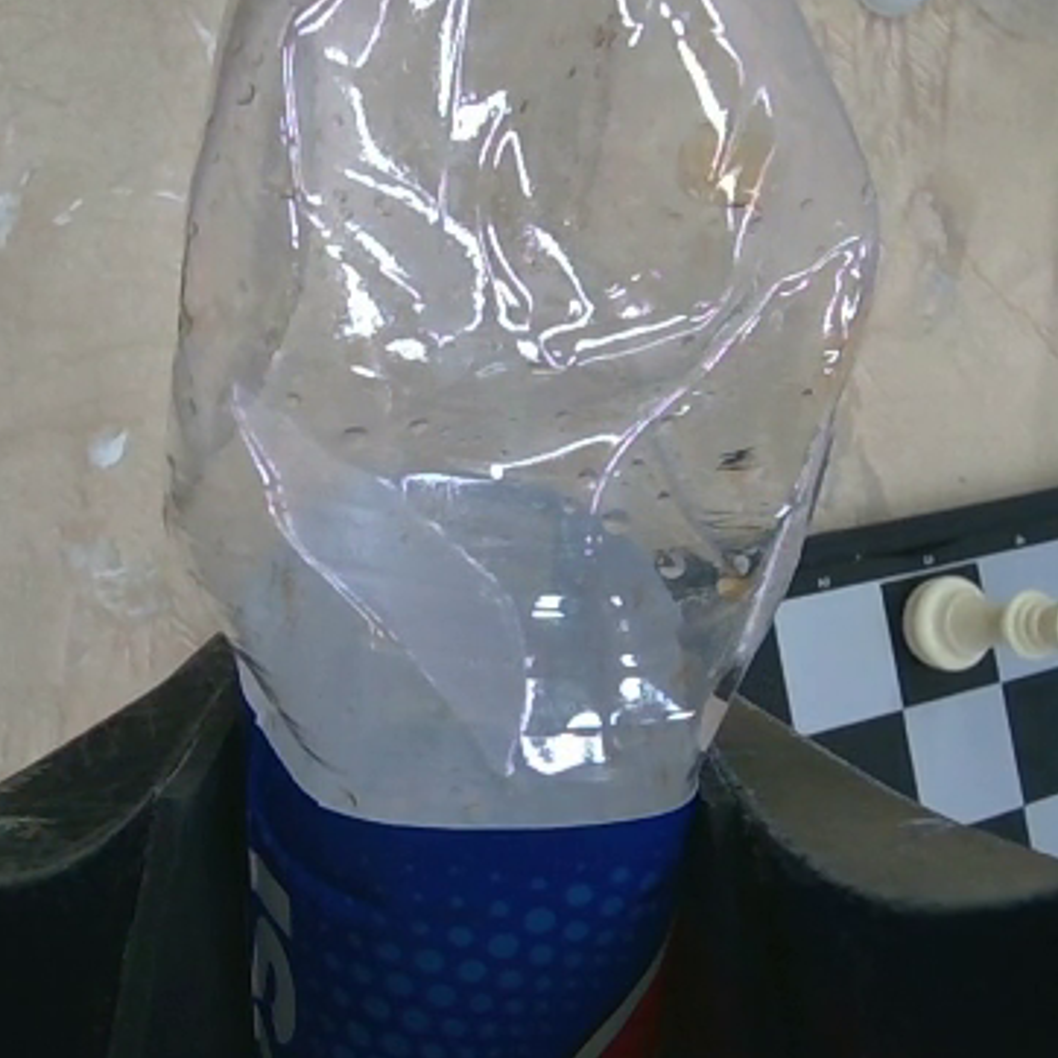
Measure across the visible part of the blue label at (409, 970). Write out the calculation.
True size ≈ 3.4 cm
Edges: (253, 945), (657, 1010)
Size in the image = √((657 - 253)² + (1010 - 945)²) = 409 px
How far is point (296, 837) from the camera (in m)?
0.09
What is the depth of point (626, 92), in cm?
7.3
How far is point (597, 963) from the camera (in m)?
0.09
